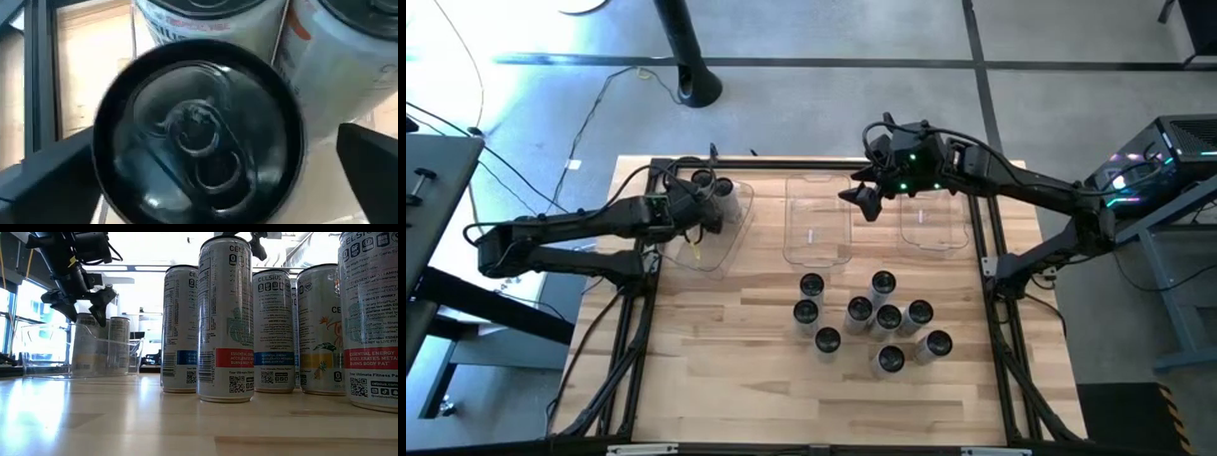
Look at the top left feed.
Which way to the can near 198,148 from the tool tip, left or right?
left

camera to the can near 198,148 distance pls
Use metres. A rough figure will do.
0.08

